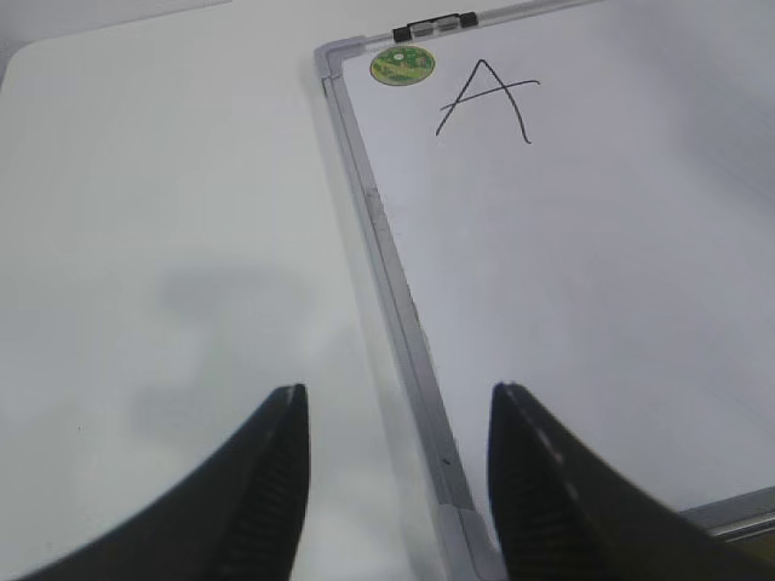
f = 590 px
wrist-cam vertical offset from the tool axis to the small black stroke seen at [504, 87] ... up 4.0 cm
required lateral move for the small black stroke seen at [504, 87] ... right
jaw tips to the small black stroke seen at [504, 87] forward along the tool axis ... 41.5 cm
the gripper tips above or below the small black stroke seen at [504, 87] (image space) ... below
